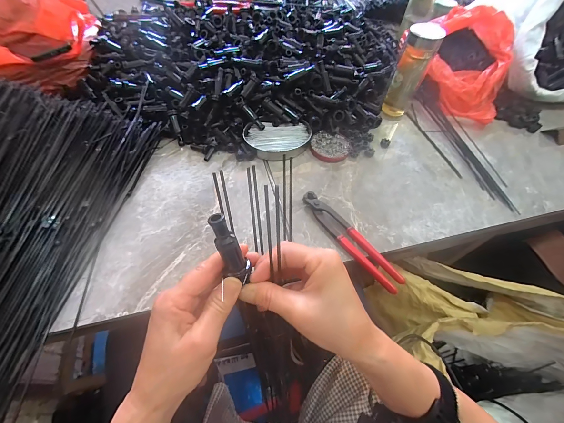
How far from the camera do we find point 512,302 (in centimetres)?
55.4

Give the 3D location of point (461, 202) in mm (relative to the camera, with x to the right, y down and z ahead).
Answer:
(328, -16, 484)

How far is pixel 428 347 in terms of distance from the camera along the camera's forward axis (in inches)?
18.11

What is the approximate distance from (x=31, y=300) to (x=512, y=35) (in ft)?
3.48

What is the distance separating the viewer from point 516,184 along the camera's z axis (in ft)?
1.67

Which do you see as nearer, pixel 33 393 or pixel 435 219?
pixel 435 219

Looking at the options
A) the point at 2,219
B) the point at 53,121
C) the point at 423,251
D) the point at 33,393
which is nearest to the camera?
the point at 2,219

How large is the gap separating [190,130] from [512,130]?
0.72 metres

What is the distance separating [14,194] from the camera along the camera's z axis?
35.5 centimetres

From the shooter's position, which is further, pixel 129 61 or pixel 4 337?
pixel 129 61

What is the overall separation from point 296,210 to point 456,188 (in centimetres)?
31.6

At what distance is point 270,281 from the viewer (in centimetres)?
25.0

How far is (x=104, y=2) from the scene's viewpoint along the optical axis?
2.721 ft

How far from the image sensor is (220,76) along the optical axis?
0.53 meters

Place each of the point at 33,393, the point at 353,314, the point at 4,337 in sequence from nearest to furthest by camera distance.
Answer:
the point at 353,314 < the point at 4,337 < the point at 33,393

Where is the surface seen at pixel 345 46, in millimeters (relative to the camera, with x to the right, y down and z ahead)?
(147, -382, 611)

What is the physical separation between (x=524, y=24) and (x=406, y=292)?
27.43 inches

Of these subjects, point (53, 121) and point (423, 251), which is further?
point (423, 251)

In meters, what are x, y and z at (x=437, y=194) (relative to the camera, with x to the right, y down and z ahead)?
(0.292, -0.032, 0.496)

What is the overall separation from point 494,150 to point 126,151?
0.74 m

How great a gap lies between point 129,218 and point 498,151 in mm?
743

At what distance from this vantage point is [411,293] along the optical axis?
0.53 meters

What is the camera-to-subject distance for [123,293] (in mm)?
353
